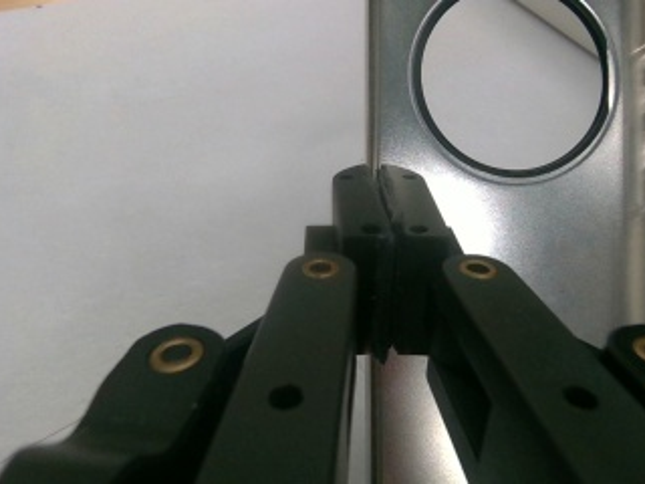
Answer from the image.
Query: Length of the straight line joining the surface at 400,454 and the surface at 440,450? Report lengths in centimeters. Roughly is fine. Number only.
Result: 1
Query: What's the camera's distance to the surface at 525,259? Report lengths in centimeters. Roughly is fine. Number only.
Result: 11
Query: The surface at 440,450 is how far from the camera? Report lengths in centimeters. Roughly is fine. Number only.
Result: 10
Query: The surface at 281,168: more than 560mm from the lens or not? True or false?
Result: false
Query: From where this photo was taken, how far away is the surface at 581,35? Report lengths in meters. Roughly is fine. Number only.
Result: 0.34
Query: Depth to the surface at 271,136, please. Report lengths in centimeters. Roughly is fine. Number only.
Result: 27
